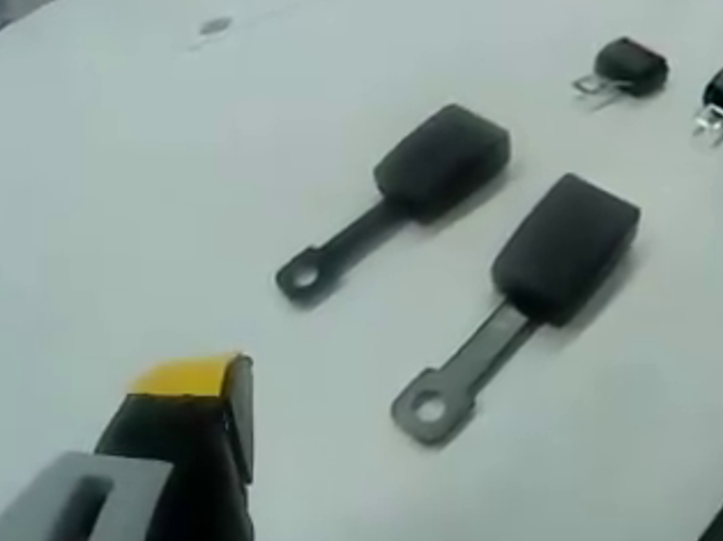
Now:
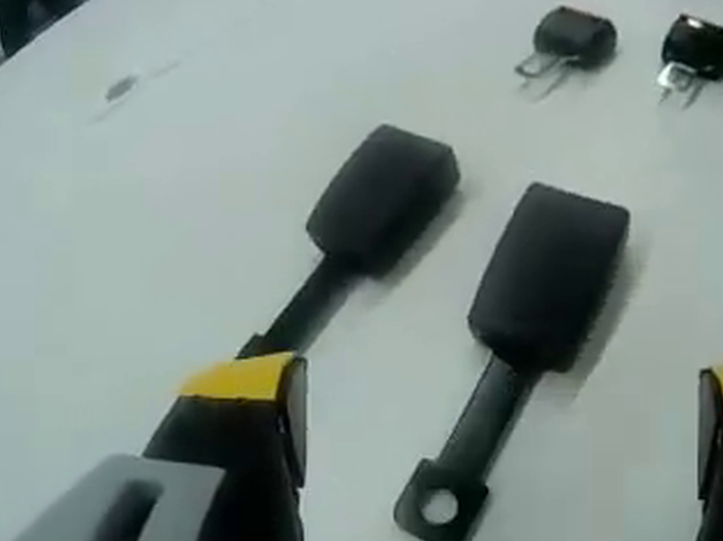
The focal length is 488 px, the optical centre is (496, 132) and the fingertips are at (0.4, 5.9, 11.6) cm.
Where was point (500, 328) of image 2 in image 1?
[517, 276]
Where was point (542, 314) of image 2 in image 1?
[553, 271]
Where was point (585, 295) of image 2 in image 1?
[591, 266]
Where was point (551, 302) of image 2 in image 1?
[561, 270]
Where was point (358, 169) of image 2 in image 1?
[426, 134]
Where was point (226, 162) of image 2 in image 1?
[307, 110]
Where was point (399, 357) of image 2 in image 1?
[427, 288]
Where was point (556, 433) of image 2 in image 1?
[544, 373]
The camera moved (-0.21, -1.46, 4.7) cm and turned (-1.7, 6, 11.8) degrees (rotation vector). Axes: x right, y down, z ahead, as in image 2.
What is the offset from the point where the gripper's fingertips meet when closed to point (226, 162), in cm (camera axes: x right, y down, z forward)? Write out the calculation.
Match in image 1: (307, 110)
Lens distortion: too large to triangulate
Estimated depth ≈ 27.1 cm
Right of the camera ≈ -16.8 cm
Down from the camera ≈ 1.9 cm
Offset = (right, down, depth) - fingertips = (-16.8, 1.9, 27.1) - (0.4, 5.9, 11.6) = (-17.2, -4.0, 15.5) cm
Would the fingertips close on that exact spot? no
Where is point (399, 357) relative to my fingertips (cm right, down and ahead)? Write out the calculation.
Match in image 1: (427, 288)
Lens distortion: too large to triangulate
Estimated depth ≈ 18.1 cm
Right of the camera ≈ -4.0 cm
Down from the camera ≈ 9.2 cm
Offset = (right, down, depth) - fingertips = (-4.0, 9.2, 18.1) - (0.4, 5.9, 11.6) = (-4.4, 3.3, 6.5) cm
Would the fingertips close on that exact spot? no
